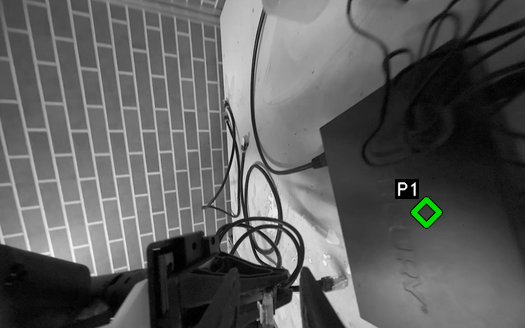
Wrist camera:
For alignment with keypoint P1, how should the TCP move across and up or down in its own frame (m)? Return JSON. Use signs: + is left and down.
{"left_m": -0.092, "down_m": -0.021}

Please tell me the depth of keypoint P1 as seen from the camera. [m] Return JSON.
{"value_m": 0.105}

